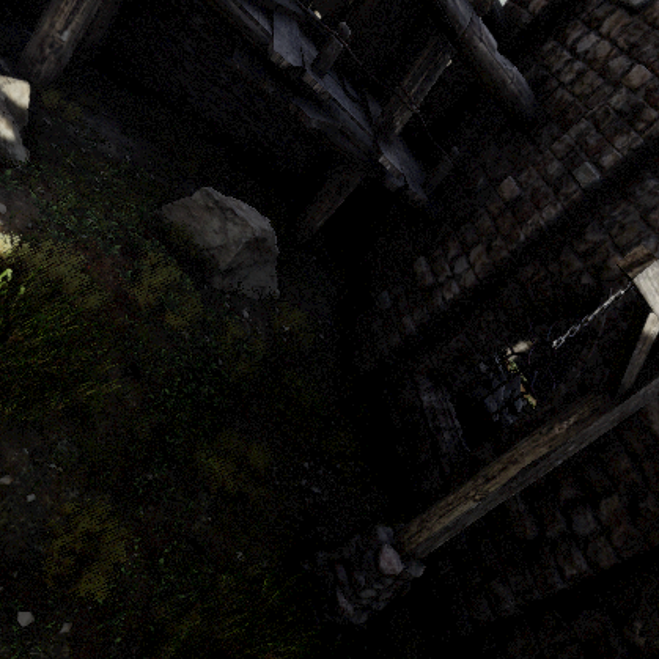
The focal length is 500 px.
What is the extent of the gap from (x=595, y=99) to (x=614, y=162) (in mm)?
1908

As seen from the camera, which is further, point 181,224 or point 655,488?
point 181,224

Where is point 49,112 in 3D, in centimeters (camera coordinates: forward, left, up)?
(732, 345, 267)

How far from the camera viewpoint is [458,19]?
815cm

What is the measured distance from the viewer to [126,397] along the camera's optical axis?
537cm

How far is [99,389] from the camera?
497 cm

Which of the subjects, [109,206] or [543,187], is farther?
[543,187]

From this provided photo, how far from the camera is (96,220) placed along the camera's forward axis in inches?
250

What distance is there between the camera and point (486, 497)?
4.52m

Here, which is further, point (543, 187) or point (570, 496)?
point (543, 187)

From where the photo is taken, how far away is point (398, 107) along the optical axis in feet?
28.9

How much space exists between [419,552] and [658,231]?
5253 mm

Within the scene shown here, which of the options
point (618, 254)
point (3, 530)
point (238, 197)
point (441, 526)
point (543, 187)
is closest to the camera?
point (3, 530)

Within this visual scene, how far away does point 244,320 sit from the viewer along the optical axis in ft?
24.4

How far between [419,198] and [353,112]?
5.83 feet

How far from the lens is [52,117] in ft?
23.5

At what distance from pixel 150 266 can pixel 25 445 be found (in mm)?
2885

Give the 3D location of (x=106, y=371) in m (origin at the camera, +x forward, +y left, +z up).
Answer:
(5.36, 2.18, -0.47)

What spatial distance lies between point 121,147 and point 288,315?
10.7 ft

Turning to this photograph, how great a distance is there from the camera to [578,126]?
7.88 meters

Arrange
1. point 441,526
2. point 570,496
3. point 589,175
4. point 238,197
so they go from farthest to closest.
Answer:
point 238,197
point 589,175
point 570,496
point 441,526

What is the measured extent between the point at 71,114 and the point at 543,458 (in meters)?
7.29

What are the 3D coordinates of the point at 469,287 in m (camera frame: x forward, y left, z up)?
(8.19, -2.35, 0.67)
